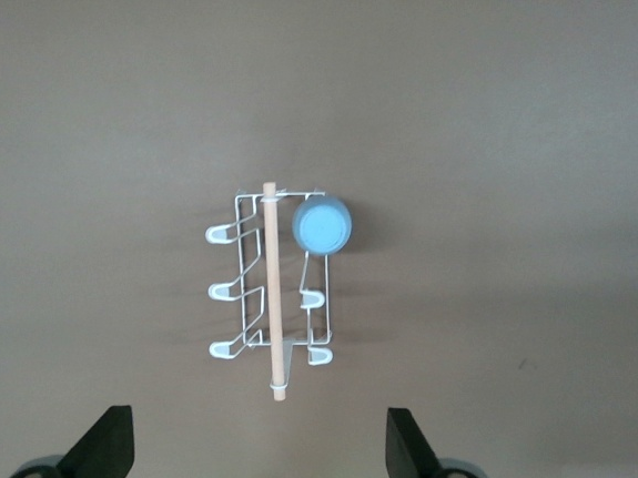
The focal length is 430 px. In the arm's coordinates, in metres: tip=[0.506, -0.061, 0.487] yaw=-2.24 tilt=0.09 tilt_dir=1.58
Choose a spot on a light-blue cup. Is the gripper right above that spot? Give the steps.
Light-blue cup: pixel (321, 219)
Spot straight below the gripper: (303, 264)
Error right in the picture: about 0.026 m
Error up in the picture: about 0.072 m
Picture right, in the arm's axes = (cos(yaw), sin(yaw)) = (cos(-2.24), sin(-2.24)) = (-0.620, -0.784)
Picture up, in the arm's axes = (-sin(yaw), cos(yaw)) = (0.784, -0.620)
Move = error right * picture right + error up * picture up = 0.026 * (-0.620, -0.784) + 0.072 * (0.784, -0.620) = (0.040, -0.065) m
Target = tip + move = (0.506, -0.061) + (0.040, -0.065) = (0.546, -0.126) m
Distance to move = sqrt(0.040^2 + (-0.065)^2) = 0.076 m
Lined up (within 0.02 m)? 0.076 >= 0.02, so no
